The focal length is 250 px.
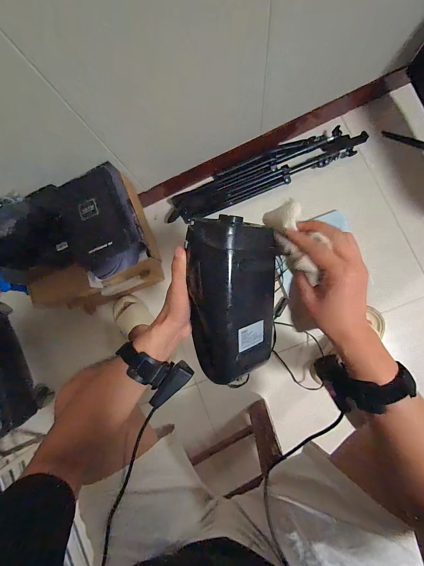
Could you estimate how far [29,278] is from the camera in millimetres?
676

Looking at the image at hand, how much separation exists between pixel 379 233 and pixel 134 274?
0.81 metres

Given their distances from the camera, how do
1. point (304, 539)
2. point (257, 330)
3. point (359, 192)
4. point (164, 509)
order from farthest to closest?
1. point (359, 192)
2. point (164, 509)
3. point (304, 539)
4. point (257, 330)

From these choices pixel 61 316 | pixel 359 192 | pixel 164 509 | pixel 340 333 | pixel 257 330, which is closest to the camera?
pixel 340 333

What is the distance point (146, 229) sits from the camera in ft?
2.36

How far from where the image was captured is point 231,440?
0.70 m

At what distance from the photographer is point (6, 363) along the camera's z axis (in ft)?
2.68

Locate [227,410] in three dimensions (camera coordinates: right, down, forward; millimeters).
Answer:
(52, 433, 844)

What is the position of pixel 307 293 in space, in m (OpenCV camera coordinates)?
(0.110, 0.012, 0.286)

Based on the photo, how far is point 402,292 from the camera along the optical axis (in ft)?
2.70

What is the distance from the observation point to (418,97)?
75.7 cm

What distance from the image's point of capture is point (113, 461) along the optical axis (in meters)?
0.37

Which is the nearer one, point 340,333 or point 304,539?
point 340,333

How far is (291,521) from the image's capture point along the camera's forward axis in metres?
0.38

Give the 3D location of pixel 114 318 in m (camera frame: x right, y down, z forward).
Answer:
(-0.341, 0.123, 0.869)

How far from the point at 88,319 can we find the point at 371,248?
3.280 ft

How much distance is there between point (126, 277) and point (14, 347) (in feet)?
1.70

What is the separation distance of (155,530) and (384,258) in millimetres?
938

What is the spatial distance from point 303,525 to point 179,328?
34.9cm

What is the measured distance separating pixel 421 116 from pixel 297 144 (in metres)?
0.38

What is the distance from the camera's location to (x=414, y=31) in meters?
0.63

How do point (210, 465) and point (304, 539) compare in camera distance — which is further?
point (210, 465)

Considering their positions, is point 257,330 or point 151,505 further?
point 151,505
